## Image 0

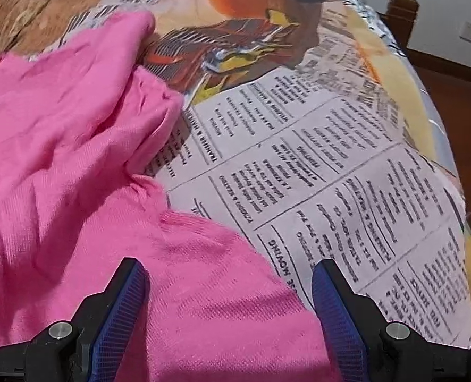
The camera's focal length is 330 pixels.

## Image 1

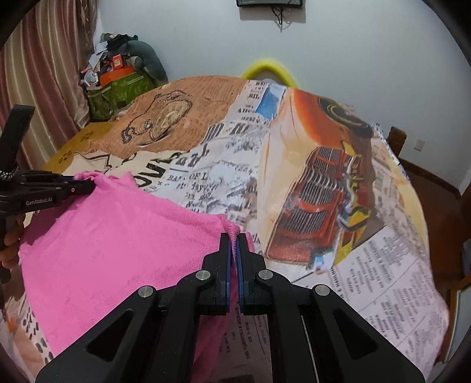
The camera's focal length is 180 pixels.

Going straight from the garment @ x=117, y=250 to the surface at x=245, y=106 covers 15.3 inches.
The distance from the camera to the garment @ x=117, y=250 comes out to 4.9 inches.
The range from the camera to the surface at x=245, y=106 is 15.4 inches.
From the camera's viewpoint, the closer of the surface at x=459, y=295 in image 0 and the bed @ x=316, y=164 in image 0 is the surface at x=459, y=295 in image 0.
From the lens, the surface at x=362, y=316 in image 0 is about 3.2 inches away.
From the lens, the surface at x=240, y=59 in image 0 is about 8.4 inches away.
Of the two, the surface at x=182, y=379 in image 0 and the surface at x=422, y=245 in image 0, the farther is the surface at x=422, y=245 in image 0.
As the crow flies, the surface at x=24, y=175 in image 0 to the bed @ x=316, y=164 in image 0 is 5.6 inches.
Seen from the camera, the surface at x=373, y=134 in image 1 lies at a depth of 11.8 inches.
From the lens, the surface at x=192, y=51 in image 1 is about 40.6 inches away.
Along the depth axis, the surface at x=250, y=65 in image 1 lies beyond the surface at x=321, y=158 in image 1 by 29.3 inches.
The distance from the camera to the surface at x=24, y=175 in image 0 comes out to 5.4 inches.
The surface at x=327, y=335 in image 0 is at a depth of 3.8 inches.
